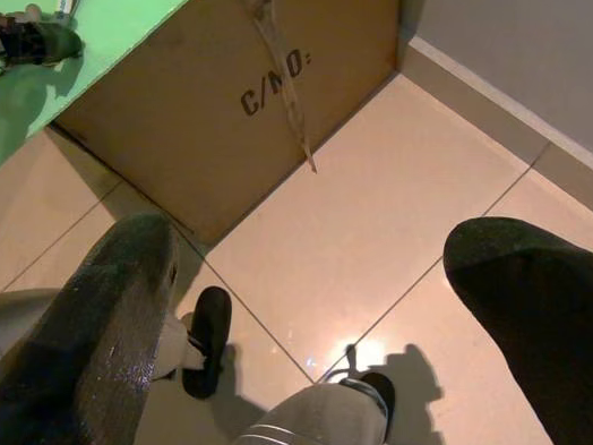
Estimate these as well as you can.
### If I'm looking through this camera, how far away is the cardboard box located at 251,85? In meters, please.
roughly 0.543 meters

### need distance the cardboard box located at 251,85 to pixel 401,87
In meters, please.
roughly 0.393 meters

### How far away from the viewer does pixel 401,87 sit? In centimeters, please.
roughly 83.6 centimeters

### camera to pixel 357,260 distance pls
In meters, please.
roughly 0.747 meters

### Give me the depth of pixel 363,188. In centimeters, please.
roughly 78.5 centimeters

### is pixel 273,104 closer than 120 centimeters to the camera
yes

